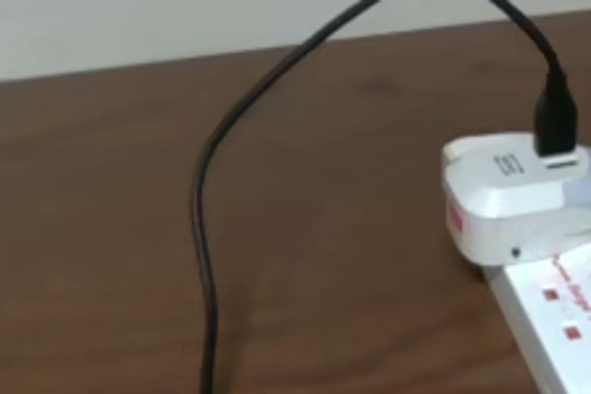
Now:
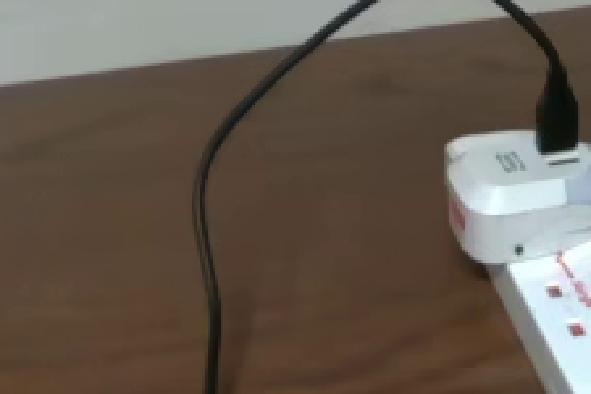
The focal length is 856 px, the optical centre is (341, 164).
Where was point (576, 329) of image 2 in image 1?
[572, 332]
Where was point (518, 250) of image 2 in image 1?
[515, 253]
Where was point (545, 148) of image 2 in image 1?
[543, 151]
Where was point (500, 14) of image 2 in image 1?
[500, 16]
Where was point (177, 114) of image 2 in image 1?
[175, 112]
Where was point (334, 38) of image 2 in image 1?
[334, 38]
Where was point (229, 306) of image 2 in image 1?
[225, 304]
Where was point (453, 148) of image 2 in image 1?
[450, 150]
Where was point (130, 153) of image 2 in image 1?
[127, 151]
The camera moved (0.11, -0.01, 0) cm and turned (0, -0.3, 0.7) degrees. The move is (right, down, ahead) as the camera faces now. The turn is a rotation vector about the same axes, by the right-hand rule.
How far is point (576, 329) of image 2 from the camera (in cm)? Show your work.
Match in image 1: (572, 332)
Lens distortion: small
Corrected for the turn = (572, 332) rotated by (0, 0.3, -0.7) degrees = (579, 329)
Shift in x = 579 − 576 = 3 px, too small to triangulate
Estimated depth ≈ 31.4 cm
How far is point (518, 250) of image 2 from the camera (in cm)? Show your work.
Match in image 1: (515, 253)
Lens distortion: small
Corrected for the turn = (515, 253) rotated by (0, 0.3, -0.7) degrees = (521, 251)
Shift in x = 521 − 518 = 3 px, too small to triangulate
Estimated depth ≈ 34.6 cm
